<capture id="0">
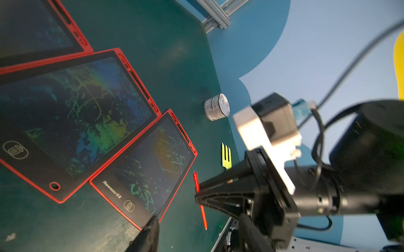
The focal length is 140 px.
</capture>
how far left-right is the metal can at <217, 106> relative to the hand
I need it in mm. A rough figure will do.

55 millimetres to the right.

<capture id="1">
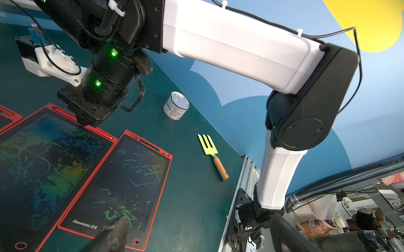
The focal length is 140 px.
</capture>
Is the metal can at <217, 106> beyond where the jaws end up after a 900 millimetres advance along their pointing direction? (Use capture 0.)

no

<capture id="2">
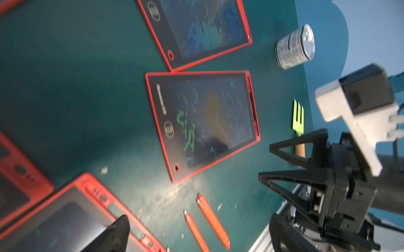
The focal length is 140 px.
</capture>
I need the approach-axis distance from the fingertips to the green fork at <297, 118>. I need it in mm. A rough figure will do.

Around 334 millimetres forward.

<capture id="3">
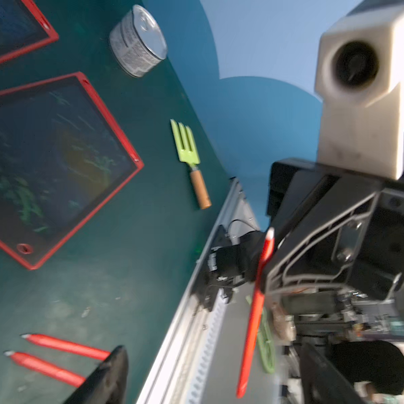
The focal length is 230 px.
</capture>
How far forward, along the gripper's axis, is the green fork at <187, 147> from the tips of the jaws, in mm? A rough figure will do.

441 millimetres along the approach axis.

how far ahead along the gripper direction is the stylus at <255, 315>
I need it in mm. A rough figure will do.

The stylus at <255, 315> is 27 millimetres ahead.

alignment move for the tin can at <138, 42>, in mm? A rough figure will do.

You'd go 116 millimetres to the left and 158 millimetres up.

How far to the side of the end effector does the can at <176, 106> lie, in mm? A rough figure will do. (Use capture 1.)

Approximately 74 millimetres to the left.

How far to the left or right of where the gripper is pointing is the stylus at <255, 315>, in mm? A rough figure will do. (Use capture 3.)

23 millimetres to the right, approximately.

